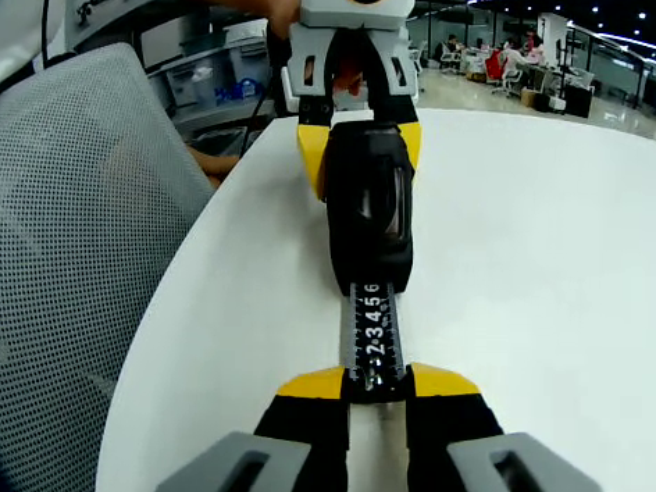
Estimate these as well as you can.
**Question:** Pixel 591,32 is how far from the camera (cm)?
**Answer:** 261.1

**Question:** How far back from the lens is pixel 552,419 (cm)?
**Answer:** 8.9

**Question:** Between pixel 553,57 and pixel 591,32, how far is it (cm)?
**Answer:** 137.3

